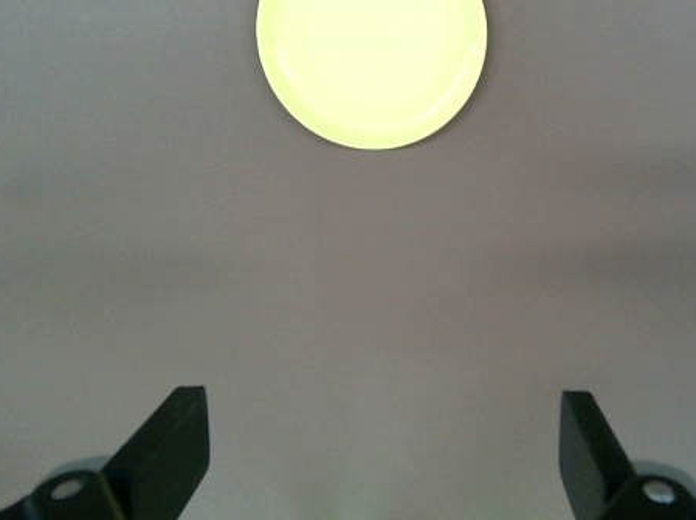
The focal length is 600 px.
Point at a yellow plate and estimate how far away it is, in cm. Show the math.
Pixel: (372, 30)
Endpoints: (256, 31), (487, 31)
Span in the image = 487 − 256 = 231 px
Real span ≈ 18.7 cm
Distance = focal length × real span ÷ span in the image = 600 × 18.7 ÷ 231 = 48.6 cm
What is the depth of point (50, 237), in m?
0.542
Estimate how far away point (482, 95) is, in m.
0.509
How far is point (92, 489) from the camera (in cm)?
10.7
